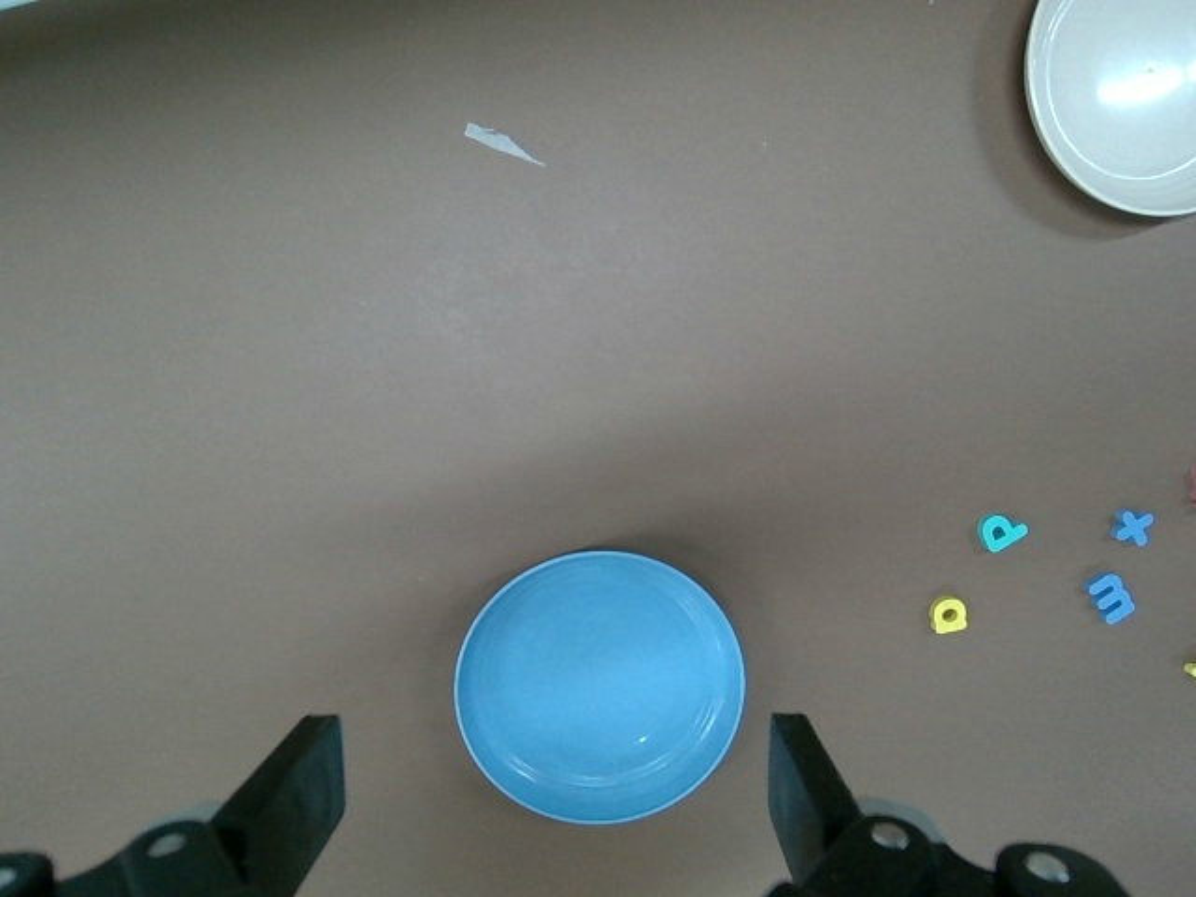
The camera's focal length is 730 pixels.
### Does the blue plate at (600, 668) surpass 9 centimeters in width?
Yes

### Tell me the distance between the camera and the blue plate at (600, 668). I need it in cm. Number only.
51

